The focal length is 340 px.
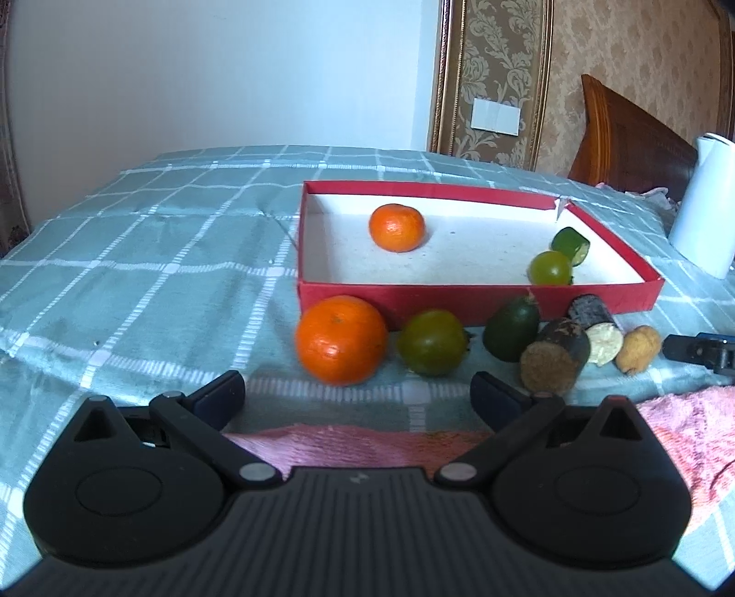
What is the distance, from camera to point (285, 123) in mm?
815

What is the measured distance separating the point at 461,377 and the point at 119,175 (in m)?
0.64

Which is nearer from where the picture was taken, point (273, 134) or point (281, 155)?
point (281, 155)

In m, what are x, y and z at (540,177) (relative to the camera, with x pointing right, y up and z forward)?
(0.379, 0.233, 0.610)

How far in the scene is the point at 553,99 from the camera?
0.89m

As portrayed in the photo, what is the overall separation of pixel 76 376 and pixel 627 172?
159.1 cm

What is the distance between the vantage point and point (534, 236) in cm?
33.6

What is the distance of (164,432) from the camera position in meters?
0.08

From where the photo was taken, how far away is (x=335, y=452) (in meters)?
0.12

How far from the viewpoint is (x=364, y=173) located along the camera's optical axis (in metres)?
0.49

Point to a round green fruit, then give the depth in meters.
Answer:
(550,267), 0.230 meters

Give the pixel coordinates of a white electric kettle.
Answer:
(705, 202)

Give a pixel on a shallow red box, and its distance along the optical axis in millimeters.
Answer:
(460, 296), 186 millimeters

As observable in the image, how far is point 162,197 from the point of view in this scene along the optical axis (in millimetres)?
378

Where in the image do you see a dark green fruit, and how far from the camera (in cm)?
(512, 329), 17.3 cm

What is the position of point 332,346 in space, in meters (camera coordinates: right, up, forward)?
(-0.011, -0.024, 0.147)

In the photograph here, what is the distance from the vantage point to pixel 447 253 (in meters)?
0.28

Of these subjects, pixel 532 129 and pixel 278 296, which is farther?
pixel 532 129

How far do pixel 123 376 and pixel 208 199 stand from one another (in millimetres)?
274

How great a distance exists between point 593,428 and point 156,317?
23.0 centimetres

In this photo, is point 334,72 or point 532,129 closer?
point 334,72

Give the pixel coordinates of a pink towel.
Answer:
[685, 441]
